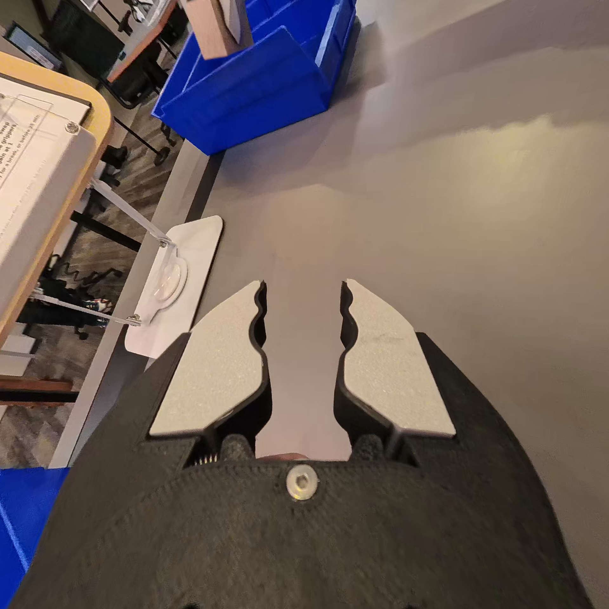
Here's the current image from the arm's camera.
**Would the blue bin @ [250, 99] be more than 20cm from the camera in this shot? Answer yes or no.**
Yes.

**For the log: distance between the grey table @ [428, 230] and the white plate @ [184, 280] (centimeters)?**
32.4cm.

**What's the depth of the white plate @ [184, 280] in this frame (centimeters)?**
37.5cm.

